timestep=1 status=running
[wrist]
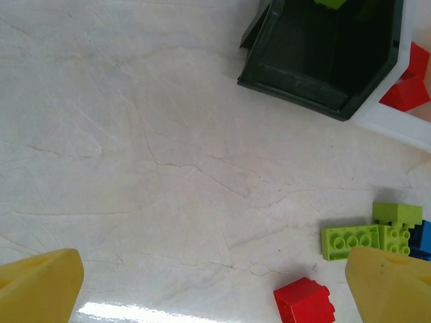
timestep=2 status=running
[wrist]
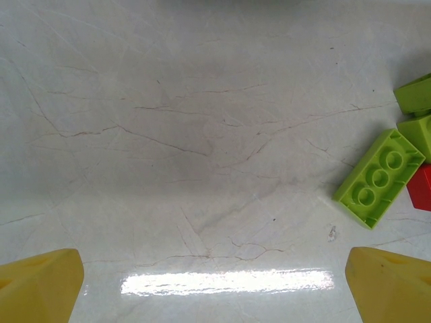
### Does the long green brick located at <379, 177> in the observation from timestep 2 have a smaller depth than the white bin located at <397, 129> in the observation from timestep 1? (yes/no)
yes

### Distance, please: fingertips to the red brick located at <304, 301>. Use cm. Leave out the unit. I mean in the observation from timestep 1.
18.5

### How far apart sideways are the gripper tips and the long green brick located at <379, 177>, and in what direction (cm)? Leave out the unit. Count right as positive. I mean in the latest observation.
11.6

